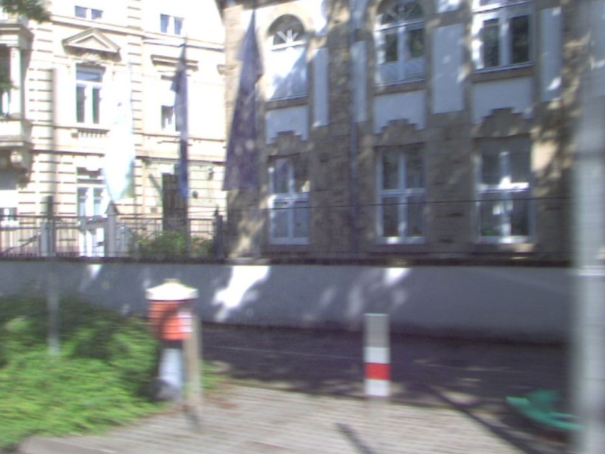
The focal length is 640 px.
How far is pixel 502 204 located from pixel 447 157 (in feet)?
5.22

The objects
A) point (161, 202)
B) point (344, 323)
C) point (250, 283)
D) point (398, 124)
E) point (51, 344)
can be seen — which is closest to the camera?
point (51, 344)

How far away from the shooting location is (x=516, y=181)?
14.5 m

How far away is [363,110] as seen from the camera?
15.7 m

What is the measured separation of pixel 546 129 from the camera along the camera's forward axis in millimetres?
13477

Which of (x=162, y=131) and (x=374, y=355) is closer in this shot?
(x=374, y=355)

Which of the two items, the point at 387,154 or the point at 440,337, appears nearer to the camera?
the point at 440,337

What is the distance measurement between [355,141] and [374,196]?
4.58ft

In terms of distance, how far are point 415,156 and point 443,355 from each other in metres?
8.82

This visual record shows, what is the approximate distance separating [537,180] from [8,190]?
18858 millimetres

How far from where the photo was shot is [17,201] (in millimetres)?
23695

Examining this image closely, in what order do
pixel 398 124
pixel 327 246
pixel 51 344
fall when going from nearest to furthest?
pixel 51 344 < pixel 398 124 < pixel 327 246

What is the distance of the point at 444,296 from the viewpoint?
8374 millimetres

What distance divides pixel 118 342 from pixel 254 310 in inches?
158

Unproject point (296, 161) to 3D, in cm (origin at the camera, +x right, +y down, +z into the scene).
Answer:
(-16, -170, 1739)

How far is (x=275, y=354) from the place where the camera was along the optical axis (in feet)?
25.9

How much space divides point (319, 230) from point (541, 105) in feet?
19.4

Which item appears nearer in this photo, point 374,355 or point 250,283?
point 374,355

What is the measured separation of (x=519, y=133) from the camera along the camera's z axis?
13.8 metres

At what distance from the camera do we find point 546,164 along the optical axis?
531 inches

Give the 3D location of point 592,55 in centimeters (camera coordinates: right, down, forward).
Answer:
(164, -93, 363)

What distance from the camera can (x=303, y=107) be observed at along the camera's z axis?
54.5 ft

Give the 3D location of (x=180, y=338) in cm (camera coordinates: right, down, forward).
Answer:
(-109, 95, 568)
